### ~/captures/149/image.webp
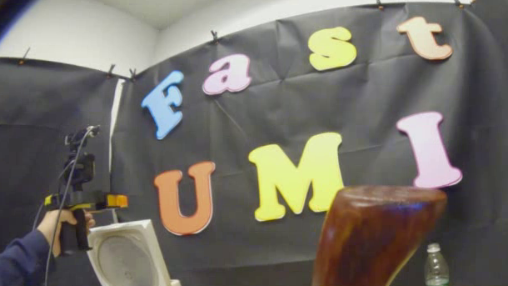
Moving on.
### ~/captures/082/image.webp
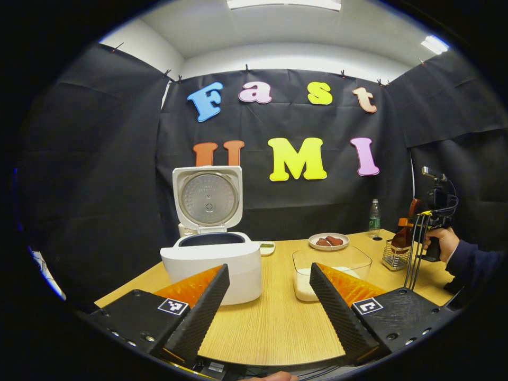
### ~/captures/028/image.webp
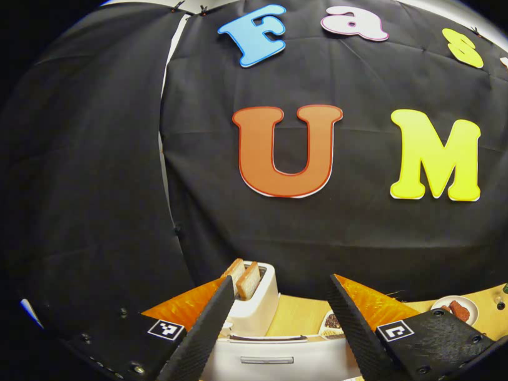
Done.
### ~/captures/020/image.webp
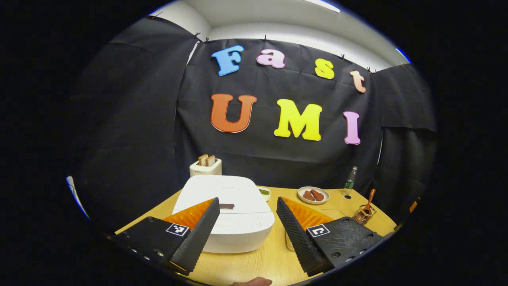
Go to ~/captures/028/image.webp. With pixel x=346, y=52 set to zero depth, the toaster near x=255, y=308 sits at -0.07 m.
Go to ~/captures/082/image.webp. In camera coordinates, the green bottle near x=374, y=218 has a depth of 0.61 m.
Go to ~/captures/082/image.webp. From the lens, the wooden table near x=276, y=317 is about 0.25 m away.
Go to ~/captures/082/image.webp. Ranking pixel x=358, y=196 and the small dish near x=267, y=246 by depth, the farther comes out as pixel x=358, y=196.
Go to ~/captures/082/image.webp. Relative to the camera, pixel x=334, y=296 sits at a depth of 0.08 m.
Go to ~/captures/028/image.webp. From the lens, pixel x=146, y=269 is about 0.55 m away.
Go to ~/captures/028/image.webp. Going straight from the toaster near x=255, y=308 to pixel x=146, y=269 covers 0.43 m.
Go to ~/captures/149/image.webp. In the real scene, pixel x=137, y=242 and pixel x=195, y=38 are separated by 1.54 m, point to point.
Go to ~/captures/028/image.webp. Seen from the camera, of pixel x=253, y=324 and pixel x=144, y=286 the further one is pixel x=144, y=286.
